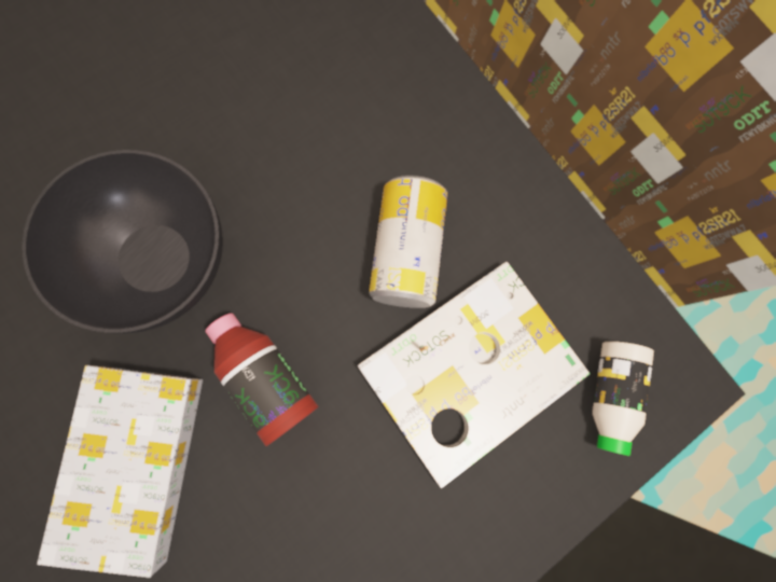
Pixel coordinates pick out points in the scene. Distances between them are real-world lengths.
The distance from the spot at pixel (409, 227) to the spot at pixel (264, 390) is 7.9 inches.
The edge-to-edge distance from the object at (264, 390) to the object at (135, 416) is 0.8 inches.
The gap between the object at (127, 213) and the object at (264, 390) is 0.9 inches.
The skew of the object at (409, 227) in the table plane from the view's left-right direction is 82°.
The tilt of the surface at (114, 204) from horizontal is 44°.
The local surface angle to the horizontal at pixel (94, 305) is 53°.
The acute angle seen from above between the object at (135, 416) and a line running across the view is 82°.
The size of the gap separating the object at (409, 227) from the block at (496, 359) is 0.4 inches.
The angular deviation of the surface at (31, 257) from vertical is 4°.
